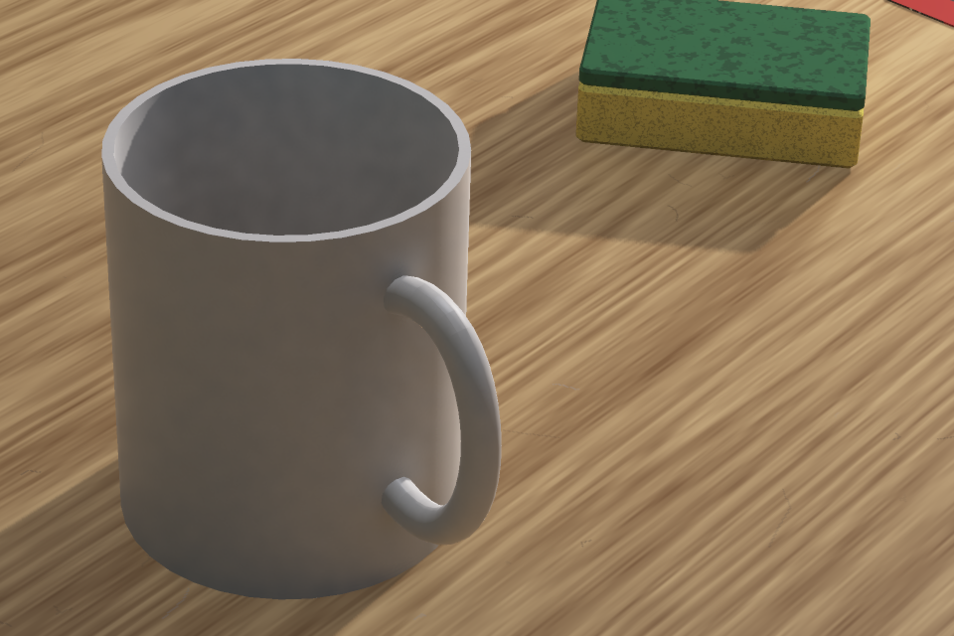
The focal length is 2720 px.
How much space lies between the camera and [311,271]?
643mm

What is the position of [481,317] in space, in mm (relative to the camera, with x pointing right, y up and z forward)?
(1, 0, 809)

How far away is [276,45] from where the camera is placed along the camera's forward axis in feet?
3.119

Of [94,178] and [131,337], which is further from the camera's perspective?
[94,178]

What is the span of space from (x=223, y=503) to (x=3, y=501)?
0.078 m

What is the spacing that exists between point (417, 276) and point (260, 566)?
9.0cm

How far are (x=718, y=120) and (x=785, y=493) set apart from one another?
0.183 m

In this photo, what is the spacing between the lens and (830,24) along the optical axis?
36.00 inches

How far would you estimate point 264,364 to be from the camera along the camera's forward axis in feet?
2.155

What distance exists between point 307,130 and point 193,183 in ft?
0.109

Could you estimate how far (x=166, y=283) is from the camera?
2.147 ft

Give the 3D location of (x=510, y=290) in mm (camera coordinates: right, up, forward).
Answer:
(10, 8, 822)

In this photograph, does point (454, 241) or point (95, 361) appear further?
point (95, 361)

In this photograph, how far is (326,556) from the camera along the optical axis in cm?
69.1

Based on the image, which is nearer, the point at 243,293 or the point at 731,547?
the point at 243,293

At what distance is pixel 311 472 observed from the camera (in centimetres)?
67.5

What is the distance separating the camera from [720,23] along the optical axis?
91.3 centimetres
